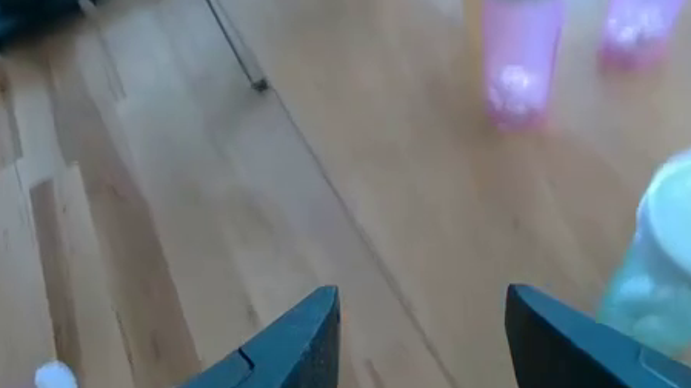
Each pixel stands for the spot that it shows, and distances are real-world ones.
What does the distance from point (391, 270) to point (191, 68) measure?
367mm

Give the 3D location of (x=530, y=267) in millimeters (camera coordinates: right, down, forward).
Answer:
(56, 22, 148)

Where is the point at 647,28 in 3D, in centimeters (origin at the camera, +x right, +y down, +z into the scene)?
(10.2, -5.6, 16.4)

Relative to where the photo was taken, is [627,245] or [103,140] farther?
[103,140]

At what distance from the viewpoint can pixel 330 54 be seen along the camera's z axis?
8.49 inches

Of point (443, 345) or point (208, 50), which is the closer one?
point (443, 345)

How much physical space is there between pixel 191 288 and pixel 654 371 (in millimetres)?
314

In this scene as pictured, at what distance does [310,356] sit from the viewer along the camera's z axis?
0.07 meters

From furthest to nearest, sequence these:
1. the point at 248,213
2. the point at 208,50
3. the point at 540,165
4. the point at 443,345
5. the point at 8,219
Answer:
the point at 208,50
the point at 8,219
the point at 248,213
the point at 540,165
the point at 443,345

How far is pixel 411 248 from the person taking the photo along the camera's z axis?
16.0 centimetres

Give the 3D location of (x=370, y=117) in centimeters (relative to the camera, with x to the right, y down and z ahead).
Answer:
(1.0, -2.9, 19.3)

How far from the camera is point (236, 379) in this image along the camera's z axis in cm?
6.5

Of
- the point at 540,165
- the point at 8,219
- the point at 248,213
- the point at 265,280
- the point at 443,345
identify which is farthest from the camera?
the point at 8,219

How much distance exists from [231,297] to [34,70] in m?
0.35

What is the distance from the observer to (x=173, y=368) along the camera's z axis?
31.3 centimetres

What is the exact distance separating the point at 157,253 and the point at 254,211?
0.243 feet

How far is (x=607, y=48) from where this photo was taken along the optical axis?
180 millimetres

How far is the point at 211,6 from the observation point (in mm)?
505

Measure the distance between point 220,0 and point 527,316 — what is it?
220 mm

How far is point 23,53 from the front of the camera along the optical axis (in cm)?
53.2

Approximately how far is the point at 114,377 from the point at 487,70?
29.2cm

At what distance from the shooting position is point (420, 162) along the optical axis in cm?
17.7
